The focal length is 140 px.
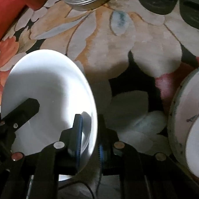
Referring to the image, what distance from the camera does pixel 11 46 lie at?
0.366m

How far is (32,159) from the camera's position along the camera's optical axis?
0.069 metres

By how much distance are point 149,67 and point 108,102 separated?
0.357ft

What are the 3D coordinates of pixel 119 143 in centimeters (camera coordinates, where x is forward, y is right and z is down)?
(8.4, 1.3, 2.9)

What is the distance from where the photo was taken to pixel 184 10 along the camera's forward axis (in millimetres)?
203

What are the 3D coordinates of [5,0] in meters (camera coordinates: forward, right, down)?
(0.266, -0.296, -0.312)

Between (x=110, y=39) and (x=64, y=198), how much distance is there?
1.341 ft

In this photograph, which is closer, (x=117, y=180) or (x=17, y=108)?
(x=17, y=108)

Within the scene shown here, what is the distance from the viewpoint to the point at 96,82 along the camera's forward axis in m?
0.276

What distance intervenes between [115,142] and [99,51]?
232mm

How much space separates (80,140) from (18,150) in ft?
0.256

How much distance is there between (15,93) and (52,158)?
3.52 inches

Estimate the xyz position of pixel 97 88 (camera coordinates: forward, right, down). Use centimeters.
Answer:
(27.4, -0.4, -2.3)

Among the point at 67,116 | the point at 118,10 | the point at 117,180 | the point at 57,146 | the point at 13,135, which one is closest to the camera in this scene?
the point at 57,146

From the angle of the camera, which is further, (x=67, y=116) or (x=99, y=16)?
(x=99, y=16)

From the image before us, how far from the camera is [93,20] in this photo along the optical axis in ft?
0.933

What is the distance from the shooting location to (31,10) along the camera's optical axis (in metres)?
0.356

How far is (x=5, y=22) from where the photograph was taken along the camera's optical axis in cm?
34.4

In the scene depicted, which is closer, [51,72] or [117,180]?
[51,72]

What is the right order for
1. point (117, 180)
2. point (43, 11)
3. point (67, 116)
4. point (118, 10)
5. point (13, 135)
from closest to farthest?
point (13, 135)
point (67, 116)
point (117, 180)
point (118, 10)
point (43, 11)

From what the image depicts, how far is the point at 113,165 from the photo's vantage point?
72 millimetres

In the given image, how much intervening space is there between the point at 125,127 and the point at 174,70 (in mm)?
146

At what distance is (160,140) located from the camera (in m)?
0.233
